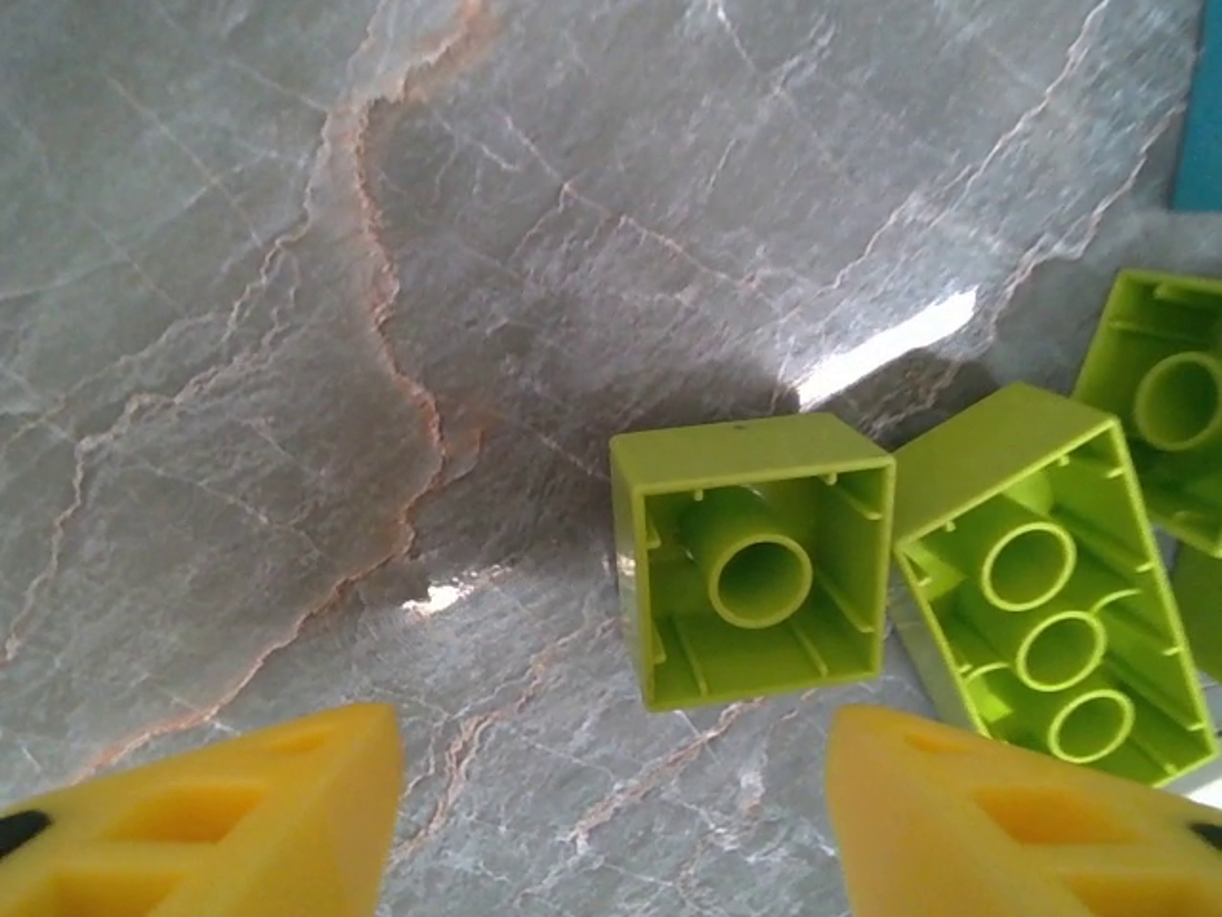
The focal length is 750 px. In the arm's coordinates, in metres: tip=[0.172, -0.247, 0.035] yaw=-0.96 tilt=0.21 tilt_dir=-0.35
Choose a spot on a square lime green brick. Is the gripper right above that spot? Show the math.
Square lime green brick: pixel (757, 564)
Going straight down, the gripper lands at: (584, 630)
Gap right in the image ≈ 0.021 m
Gap up in the image ≈ 0.017 m
Image right, in the arm's axes = (cos(yaw), sin(yaw)) = (cos(-0.96), sin(-0.96)) = (0.574, -0.819)
Image up, in the arm's axes = (-sin(yaw), cos(yaw)) = (0.819, 0.574)
Move = gap right × image right + gap up × image up = 0.021 × (0.574, -0.819) + 0.017 × (0.819, 0.574) = (0.026, -0.007) m
New position = tip + move = (0.172, -0.247) + (0.026, -0.007) = (0.198, -0.254) m
Distance to move = √(0.026² + (-0.007)²) = 0.027 m
Lined up (within 0.02 m)? 0.027 ≥ 0.02, so no
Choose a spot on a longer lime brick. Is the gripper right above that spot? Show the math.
Longer lime brick: pixel (1032, 583)
Going straight down, the gripper lands at: (584, 630)
Gap right in the image ≈ 0.059 m
Gap up in the image ≈ 0.013 m
Image right, in the arm's axes = (cos(yaw), sin(yaw)) = (cos(-0.96), sin(-0.96)) = (0.574, -0.819)
Image up, in the arm's axes = (-sin(yaw), cos(yaw)) = (0.819, 0.574)
Move = gap right × image right + gap up × image up = 0.059 × (0.574, -0.819) + 0.013 × (0.819, 0.574) = (0.045, -0.041) m
New position = tip + move = (0.172, -0.247) + (0.045, -0.041) = (0.217, -0.288) m
Distance to move = √(0.045² + (-0.041)²) = 0.061 m
Lined up (within 0.02 m)? 0.061 ≥ 0.02, so no
